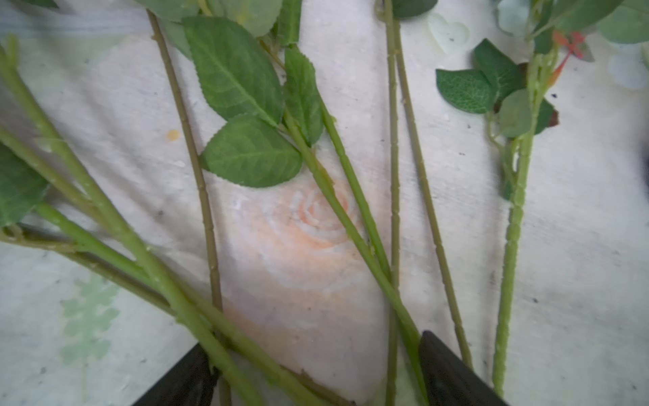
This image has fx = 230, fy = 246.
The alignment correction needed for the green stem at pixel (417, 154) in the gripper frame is 58 mm right and 56 mm up.
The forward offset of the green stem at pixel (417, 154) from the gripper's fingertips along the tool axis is 73 mm.
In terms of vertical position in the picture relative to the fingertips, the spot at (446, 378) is further down.
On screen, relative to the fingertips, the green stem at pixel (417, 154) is higher.
